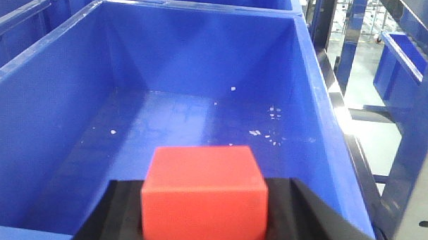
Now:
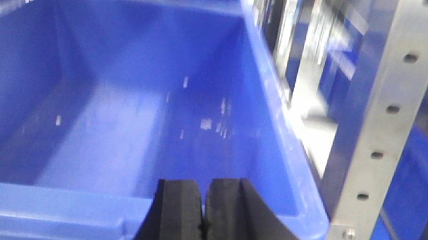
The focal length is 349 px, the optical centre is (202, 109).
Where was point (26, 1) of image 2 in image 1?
[80, 18]
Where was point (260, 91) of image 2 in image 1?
[313, 111]
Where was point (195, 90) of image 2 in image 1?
[243, 94]
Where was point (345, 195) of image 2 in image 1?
[406, 220]
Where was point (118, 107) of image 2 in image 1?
[168, 114]
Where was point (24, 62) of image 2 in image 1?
[80, 77]
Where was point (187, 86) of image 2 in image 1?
[235, 90]
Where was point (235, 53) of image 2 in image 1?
[285, 56]
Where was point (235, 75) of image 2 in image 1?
[285, 80]
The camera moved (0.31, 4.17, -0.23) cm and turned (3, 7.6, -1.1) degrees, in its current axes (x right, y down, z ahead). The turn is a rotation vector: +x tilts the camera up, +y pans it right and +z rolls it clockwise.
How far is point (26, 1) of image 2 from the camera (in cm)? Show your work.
Same point in image 1: (80, 18)
Lens distortion: small
Without the rotation = (80, 18) rotated by (-3, -7.6, 1.1) degrees = (29, 30)
Parallax in y = 30 - 1 = 29 px
Pixels from centre = 30 - 109 = -79 px
Depth = (focal length * move down - pixels from centre * move ahead) / parallax = (349 * 4.17 - (-79) * (-0.23)) / 29 = (1455.33 - 18.17) / 29 = 1437.16 / 29 = 49.6 cm
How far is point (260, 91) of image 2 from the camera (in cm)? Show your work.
Same point in image 1: (313, 111)
Lens distortion: small
Without the rotation = (313, 111) rotated by (-3, -7.6, 1.1) degrees = (264, 131)
Parallax in y = 131 - 91 = 40 px
Pixels from centre = 131 - 109 = 22 px
Depth = (focal length * move down - pixels from centre * move ahead) / parallax = (349 * 4.17 - 22 * (-0.23)) / 40 = (1455.33 - (-5.06)) / 40 = 1460.39 / 40 = 36.5 cm
